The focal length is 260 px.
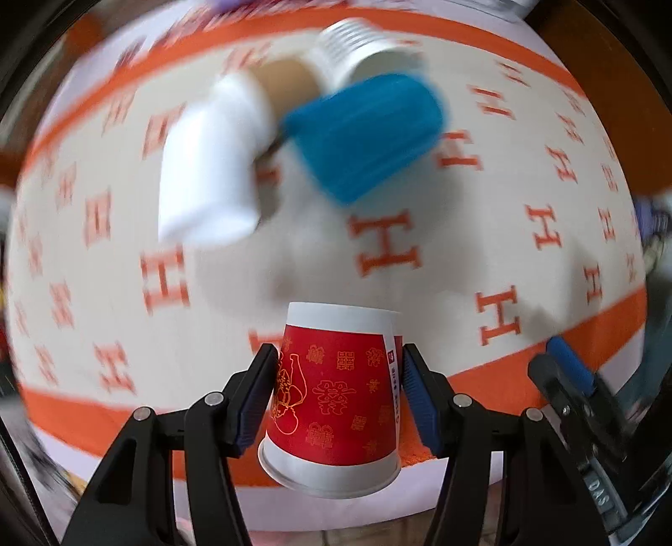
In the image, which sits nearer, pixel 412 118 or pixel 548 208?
pixel 412 118

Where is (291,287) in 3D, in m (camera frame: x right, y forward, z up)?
(-0.029, 0.174, -0.002)

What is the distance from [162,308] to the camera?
0.553 feet

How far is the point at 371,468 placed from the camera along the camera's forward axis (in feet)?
0.292

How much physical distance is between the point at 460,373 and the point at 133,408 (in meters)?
0.285

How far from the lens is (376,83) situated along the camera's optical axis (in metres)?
0.123

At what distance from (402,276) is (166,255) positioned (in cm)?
17.9

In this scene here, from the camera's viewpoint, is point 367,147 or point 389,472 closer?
point 389,472

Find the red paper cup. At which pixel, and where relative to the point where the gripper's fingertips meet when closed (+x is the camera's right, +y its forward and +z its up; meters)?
[336,398], offset (0.001, -0.035, -0.010)

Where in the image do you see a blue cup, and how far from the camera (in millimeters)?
(365, 134), 125 millimeters

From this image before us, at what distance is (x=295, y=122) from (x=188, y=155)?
7.0cm

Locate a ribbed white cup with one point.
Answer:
[357, 45]

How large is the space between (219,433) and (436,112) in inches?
8.18

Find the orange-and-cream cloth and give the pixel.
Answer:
[482, 201]

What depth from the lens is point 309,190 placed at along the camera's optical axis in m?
0.177

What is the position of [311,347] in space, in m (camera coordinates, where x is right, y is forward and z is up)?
(-0.010, 0.103, -0.025)

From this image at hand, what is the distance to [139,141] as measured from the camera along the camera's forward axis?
17.2 cm

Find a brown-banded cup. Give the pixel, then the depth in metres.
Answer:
[285,80], 0.125 metres

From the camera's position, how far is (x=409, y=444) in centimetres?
17.2

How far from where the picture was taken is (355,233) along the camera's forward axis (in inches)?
7.00

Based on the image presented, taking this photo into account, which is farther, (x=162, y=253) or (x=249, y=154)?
(x=162, y=253)

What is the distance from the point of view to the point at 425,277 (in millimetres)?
179
